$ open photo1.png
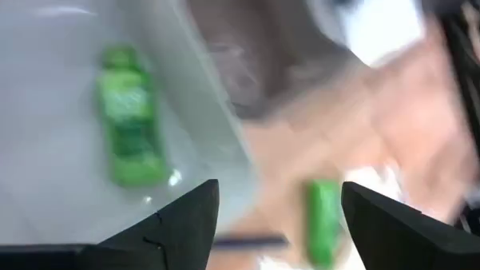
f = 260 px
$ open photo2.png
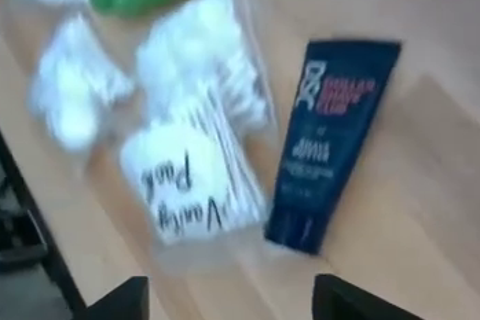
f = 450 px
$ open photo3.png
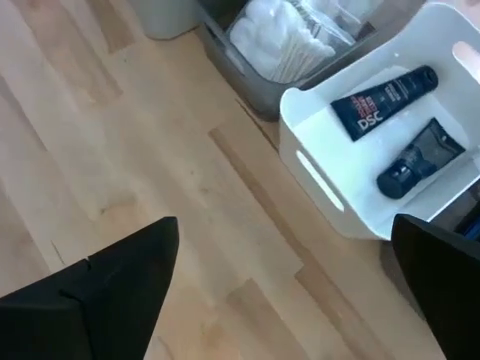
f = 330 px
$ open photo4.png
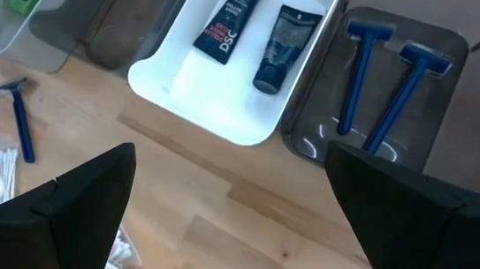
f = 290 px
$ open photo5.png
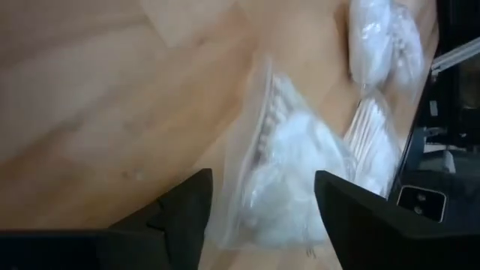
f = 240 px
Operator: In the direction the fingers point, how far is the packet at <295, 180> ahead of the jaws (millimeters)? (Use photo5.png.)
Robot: 15 mm
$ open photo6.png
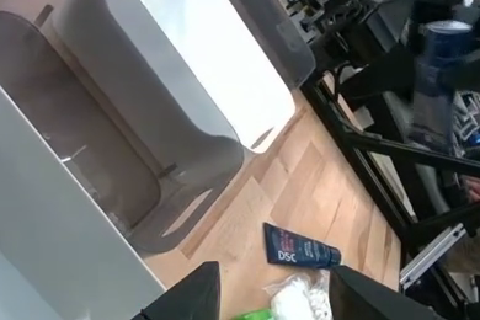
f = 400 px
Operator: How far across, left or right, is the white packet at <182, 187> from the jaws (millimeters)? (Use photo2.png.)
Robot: left by 20 mm
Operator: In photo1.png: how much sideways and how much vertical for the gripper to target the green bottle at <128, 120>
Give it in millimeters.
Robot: left by 104 mm / up by 10 mm
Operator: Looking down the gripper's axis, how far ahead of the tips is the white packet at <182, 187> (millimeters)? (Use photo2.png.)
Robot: 142 mm
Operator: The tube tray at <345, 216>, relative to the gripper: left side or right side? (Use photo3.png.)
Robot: right
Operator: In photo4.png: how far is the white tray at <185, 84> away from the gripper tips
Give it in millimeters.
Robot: 229 mm
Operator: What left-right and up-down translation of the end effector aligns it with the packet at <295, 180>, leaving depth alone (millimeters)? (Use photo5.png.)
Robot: right by 18 mm / down by 9 mm
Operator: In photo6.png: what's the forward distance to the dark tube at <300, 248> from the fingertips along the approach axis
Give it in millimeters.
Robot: 299 mm
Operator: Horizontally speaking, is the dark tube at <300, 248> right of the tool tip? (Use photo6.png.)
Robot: yes
